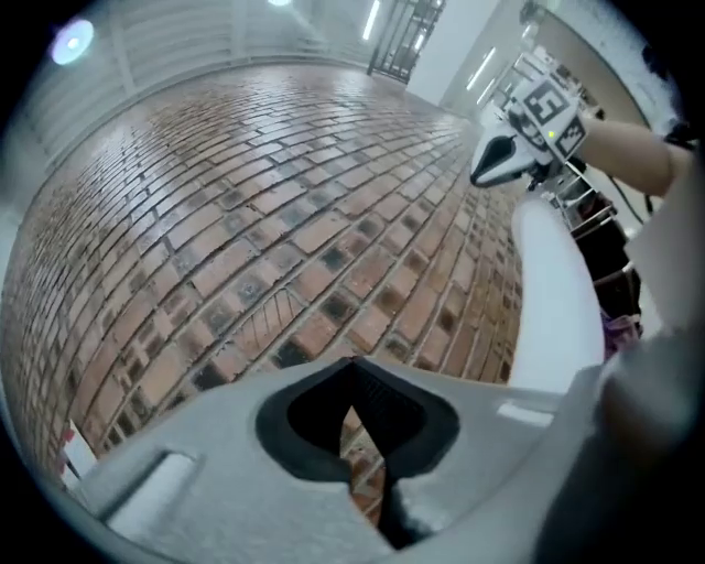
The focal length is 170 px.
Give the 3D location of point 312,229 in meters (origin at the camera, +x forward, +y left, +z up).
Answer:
(0.294, 0.075, 0.091)

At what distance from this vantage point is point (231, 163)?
30.5cm

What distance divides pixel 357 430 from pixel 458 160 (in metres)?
1.144

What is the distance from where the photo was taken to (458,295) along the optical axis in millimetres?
333

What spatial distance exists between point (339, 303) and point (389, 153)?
0.537 metres

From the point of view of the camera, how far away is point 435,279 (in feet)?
1.082

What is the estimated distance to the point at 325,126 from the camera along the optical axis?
46.3 centimetres

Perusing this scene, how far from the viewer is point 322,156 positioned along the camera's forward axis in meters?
0.383

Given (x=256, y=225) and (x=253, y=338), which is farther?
(x=256, y=225)

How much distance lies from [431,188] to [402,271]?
347 mm

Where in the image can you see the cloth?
(622, 332)

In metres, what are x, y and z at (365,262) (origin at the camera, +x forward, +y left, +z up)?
(0.298, -0.022, 0.030)

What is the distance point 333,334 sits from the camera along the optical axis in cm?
23.9

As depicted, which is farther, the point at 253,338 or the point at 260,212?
the point at 260,212

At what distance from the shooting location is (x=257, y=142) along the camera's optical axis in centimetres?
35.2

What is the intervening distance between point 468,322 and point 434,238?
21.1 cm

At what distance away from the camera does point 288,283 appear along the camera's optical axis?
0.816ft

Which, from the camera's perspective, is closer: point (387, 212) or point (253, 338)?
point (253, 338)
